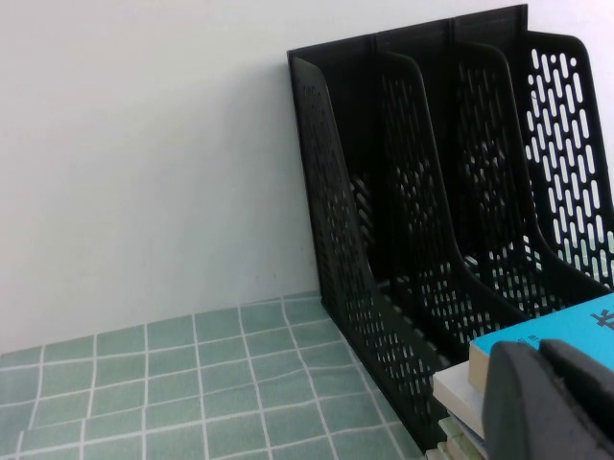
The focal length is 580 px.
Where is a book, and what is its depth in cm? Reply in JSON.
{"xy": [453, 390], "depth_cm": 33.2}
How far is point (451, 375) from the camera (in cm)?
34.3
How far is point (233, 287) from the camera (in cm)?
63.4
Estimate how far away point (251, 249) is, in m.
0.621
